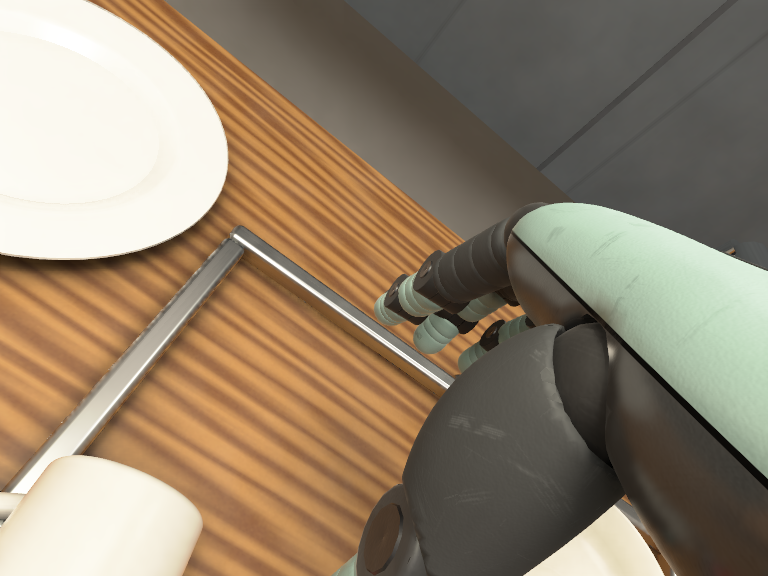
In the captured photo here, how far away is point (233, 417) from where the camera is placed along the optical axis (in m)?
0.332

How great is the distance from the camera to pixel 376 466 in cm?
37.3

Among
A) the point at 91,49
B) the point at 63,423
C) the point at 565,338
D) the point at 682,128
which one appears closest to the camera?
the point at 565,338

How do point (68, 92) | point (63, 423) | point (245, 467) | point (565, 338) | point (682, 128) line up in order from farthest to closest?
1. point (682, 128)
2. point (68, 92)
3. point (245, 467)
4. point (63, 423)
5. point (565, 338)

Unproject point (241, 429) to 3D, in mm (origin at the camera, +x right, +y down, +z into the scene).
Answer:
(-92, 92, 331)

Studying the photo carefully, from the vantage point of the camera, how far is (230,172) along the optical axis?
0.441m

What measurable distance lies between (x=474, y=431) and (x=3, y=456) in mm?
278

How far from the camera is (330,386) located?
38.6cm

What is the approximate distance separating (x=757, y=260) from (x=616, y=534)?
0.854 feet

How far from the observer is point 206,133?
0.425 metres

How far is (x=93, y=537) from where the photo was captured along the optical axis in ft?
0.647

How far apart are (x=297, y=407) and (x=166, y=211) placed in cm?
16.7

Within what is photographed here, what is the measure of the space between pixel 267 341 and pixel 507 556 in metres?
0.315

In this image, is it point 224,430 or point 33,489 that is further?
point 224,430

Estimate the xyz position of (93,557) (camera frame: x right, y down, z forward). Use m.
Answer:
(-0.110, 0.102, 0.194)

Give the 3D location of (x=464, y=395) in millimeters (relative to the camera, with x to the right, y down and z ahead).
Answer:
(13, 17, 82)

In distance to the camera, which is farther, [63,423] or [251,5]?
[251,5]

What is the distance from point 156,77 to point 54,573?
14.79 inches

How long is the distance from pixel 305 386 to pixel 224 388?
0.060 metres

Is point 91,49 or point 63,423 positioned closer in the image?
point 63,423

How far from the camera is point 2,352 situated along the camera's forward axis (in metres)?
0.279

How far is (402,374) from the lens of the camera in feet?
1.422

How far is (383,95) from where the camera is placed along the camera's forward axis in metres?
1.120
